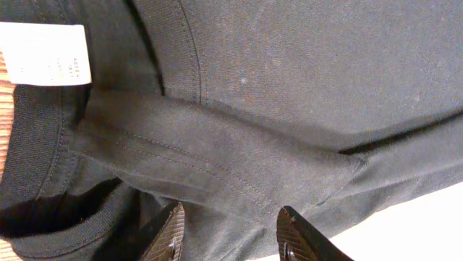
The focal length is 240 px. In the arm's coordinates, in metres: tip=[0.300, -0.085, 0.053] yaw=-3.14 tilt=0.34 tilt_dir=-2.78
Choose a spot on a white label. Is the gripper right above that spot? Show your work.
White label: pixel (44, 48)
Where the gripper would land: (207, 167)
Error right in the picture: about -0.069 m
Error up in the picture: about 0.063 m
Picture right, in the arm's axes = (cos(yaw), sin(yaw)) = (cos(-3.14), sin(-3.14)) = (-1.000, -0.002)
Picture up, in the arm's axes = (-sin(yaw), cos(yaw)) = (0.002, -1.000)
Move = error right * picture right + error up * picture up = -0.069 * (-1.000, -0.002) + 0.063 * (0.002, -1.000) = (0.069, -0.063) m
Goal = tip + move = (0.300, -0.085) + (0.069, -0.063) = (0.369, -0.148) m
Length of the move = sqrt(0.069^2 + (-0.063)^2) = 0.093 m
Lined up (within 0.02 m)? 0.093 >= 0.02, so no
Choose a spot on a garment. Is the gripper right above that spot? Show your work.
Garment: pixel (304, 119)
Where the gripper would land: (207, 167)
Error right in the picture: about 0.071 m
Error up in the picture: about 0.018 m
Picture right, in the arm's axes = (cos(yaw), sin(yaw)) = (cos(-3.14), sin(-3.14)) = (-1.000, -0.002)
Picture up, in the arm's axes = (-sin(yaw), cos(yaw)) = (0.002, -1.000)
Move = error right * picture right + error up * picture up = 0.071 * (-1.000, -0.002) + 0.018 * (0.002, -1.000) = (-0.071, -0.018) m
Goal = tip + move = (0.300, -0.085) + (-0.071, -0.018) = (0.229, -0.103) m
Length of the move = sqrt((-0.071)^2 + (-0.018)^2) = 0.073 m
Lined up (within 0.02 m)? 0.073 >= 0.02, so no
